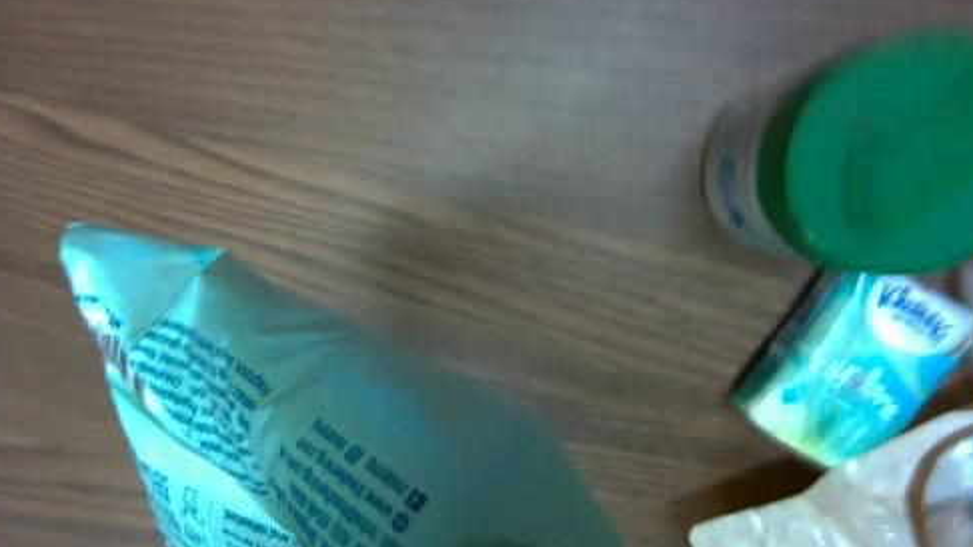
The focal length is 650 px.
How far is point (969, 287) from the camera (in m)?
0.243
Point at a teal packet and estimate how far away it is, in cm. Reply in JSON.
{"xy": [861, 351], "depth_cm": 23.6}
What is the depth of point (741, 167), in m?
0.217
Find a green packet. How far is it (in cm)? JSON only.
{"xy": [337, 459], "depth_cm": 9.0}
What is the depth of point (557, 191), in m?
0.266
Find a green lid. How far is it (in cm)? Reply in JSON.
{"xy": [907, 139], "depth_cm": 17.1}
